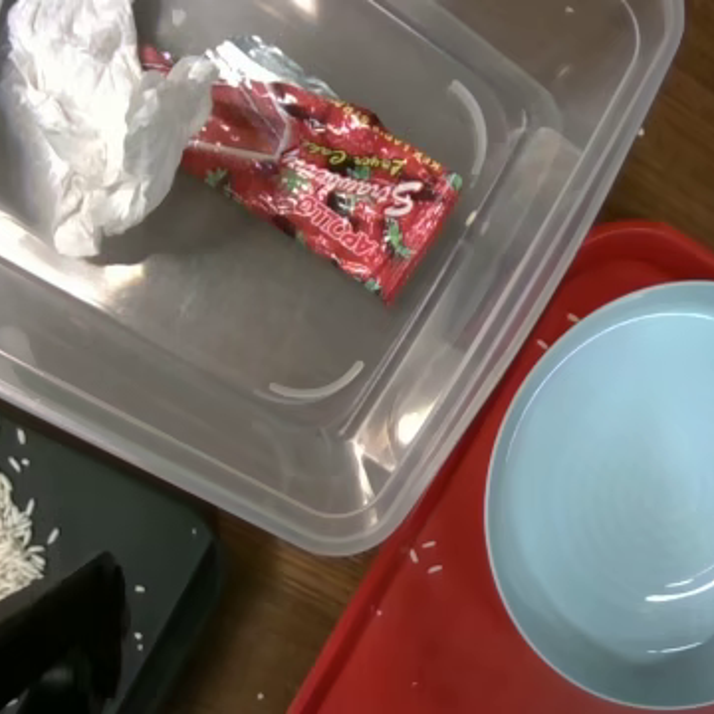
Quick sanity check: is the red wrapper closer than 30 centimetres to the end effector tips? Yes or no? Yes.
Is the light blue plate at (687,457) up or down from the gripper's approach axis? Down.
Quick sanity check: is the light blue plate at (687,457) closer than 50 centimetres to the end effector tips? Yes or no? Yes.
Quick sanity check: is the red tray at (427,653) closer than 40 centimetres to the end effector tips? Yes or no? Yes.
